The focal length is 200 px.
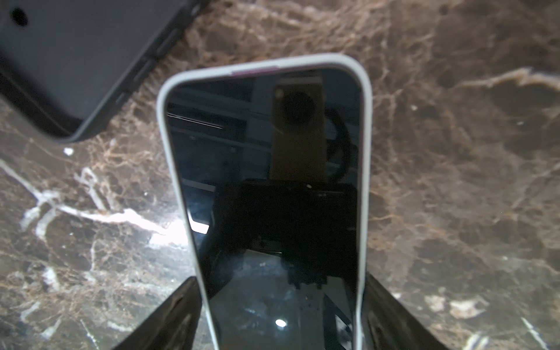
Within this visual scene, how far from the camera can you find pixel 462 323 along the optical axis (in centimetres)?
9.6

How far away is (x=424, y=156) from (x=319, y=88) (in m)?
0.049

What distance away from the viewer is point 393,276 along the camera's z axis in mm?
93

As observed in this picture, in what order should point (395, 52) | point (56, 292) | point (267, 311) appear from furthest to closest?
point (56, 292) → point (267, 311) → point (395, 52)

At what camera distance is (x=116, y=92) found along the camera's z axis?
7.4 centimetres

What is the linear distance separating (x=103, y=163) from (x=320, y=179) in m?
0.098

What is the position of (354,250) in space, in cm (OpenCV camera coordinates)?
(3.1, 3.0, 8.2)

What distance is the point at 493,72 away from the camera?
6.8 centimetres

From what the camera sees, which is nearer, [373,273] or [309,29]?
[309,29]

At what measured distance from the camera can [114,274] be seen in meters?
0.106

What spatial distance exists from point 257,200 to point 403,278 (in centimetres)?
7.8

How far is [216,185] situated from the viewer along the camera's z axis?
0.083 meters

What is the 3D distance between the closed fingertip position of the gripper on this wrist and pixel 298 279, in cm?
1.5

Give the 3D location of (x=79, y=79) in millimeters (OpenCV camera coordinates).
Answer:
(-78, -34, 76)

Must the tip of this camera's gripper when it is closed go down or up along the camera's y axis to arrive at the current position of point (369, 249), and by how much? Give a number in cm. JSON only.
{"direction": "up", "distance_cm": 1.8}

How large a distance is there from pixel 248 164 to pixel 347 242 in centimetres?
5.1

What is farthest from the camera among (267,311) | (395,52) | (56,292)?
(56,292)

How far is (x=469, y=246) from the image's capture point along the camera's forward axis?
8.6 cm

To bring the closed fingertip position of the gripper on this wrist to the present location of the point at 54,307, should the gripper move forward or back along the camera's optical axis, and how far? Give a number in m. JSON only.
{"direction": "forward", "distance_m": 0.023}

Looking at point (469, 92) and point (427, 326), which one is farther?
point (427, 326)

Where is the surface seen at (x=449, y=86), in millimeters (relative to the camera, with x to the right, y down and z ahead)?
(61, -29, 70)

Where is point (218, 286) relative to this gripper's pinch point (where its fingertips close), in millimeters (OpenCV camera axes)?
(-28, -1, -3)

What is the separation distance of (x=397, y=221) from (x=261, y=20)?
0.092m

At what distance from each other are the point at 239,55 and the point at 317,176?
52 millimetres

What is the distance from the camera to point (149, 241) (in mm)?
99

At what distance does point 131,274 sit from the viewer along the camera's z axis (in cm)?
10.5
